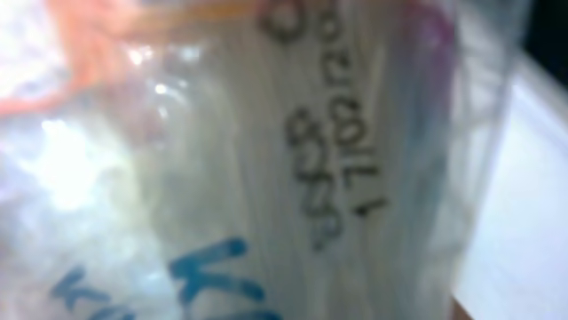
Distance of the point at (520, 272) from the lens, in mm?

The depth is 483 millimetres.

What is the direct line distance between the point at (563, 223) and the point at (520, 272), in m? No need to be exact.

It's about 0.13 metres.

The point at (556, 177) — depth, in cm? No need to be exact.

It's about 40 centimetres away.

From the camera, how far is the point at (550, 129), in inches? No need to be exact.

About 15 inches.

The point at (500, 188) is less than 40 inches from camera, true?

yes

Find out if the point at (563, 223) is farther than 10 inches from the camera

yes

